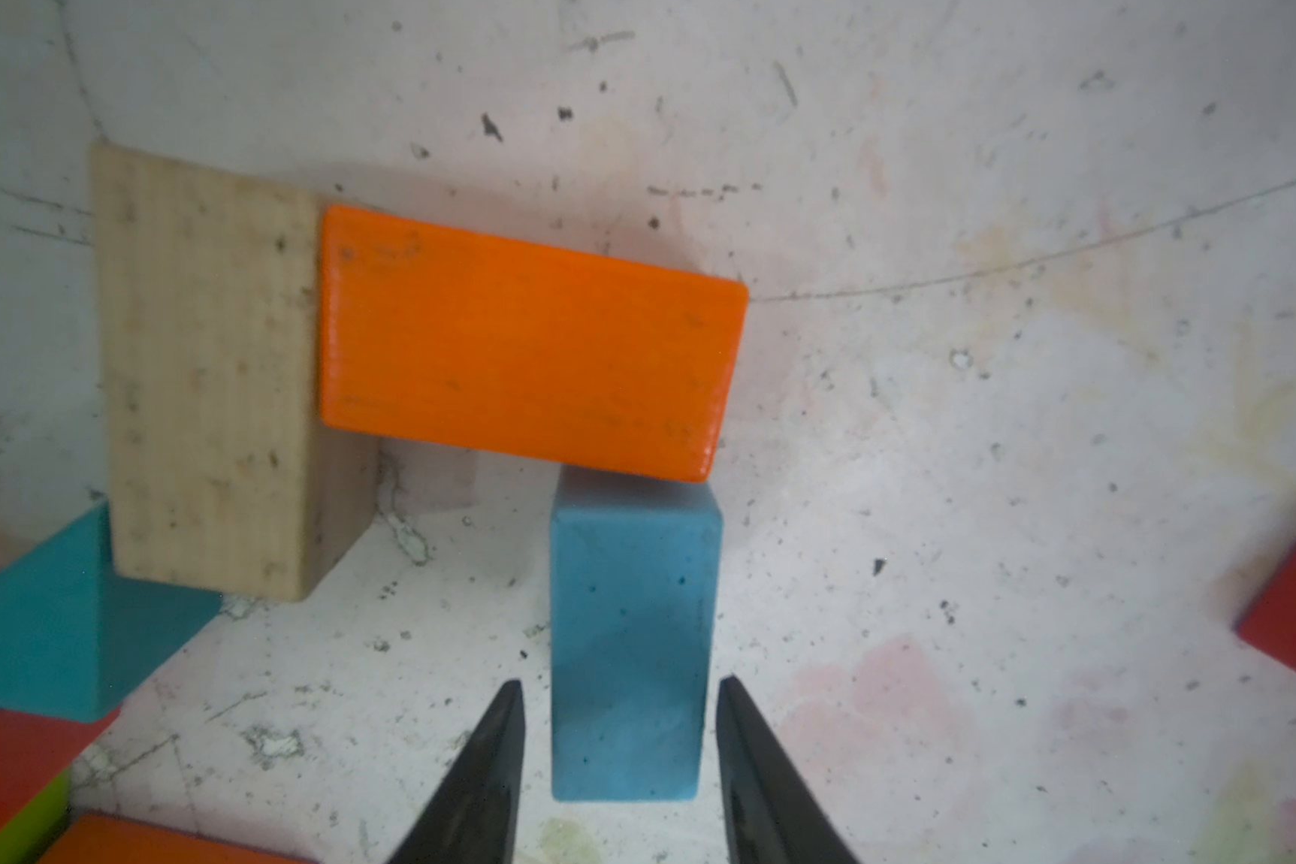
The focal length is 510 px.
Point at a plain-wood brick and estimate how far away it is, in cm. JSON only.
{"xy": [209, 376], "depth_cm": 7.2}
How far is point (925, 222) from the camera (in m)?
0.099
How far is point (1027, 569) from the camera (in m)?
0.121
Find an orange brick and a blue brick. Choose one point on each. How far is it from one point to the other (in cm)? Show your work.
Orange brick: at (528, 342), depth ≈ 7.3 cm
Blue brick: at (629, 609), depth ≈ 8.6 cm
Gap across the image ≈ 4.3 cm
Depth gap = 8.6 - 7.3 = 1.3 cm
Distance = √(gap across the image² + depth gap²) = √(4.3² + 1.3²) = 4.5 cm
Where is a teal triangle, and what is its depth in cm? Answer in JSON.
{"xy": [43, 632], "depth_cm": 8.1}
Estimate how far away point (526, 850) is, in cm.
13.8
